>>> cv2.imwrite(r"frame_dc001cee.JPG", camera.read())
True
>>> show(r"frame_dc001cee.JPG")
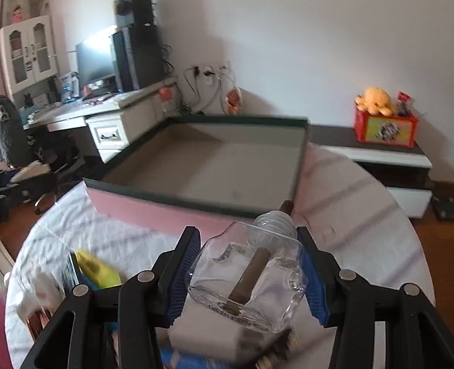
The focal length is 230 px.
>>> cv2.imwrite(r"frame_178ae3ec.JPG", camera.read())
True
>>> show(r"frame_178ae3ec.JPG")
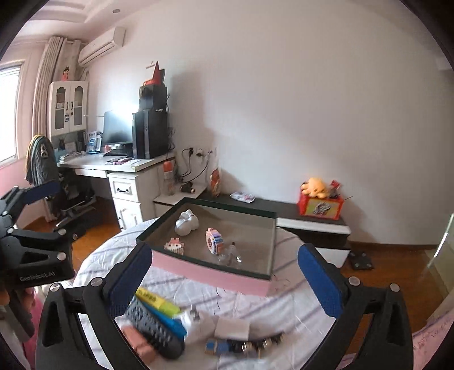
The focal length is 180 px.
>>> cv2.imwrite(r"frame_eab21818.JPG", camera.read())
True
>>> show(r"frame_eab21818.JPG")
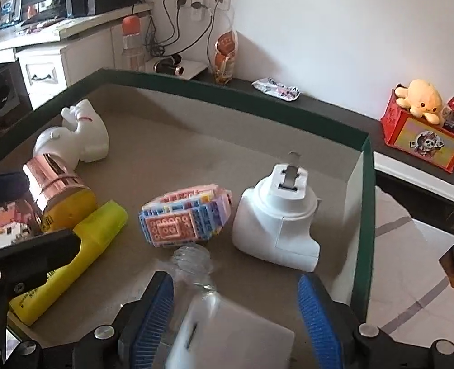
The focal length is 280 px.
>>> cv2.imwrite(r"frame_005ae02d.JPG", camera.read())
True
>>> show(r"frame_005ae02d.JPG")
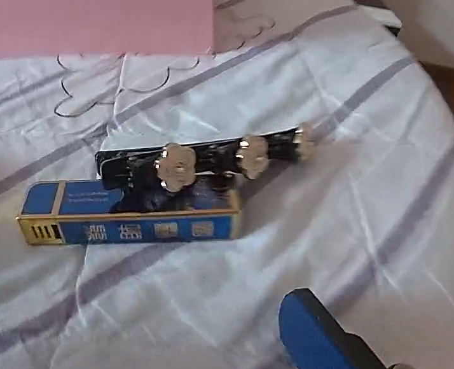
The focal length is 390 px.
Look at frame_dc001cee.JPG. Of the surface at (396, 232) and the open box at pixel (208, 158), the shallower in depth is the surface at (396, 232).
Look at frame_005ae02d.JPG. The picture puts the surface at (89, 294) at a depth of 0.120 m.
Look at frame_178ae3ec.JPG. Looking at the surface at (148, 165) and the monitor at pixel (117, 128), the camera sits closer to the surface at (148, 165).
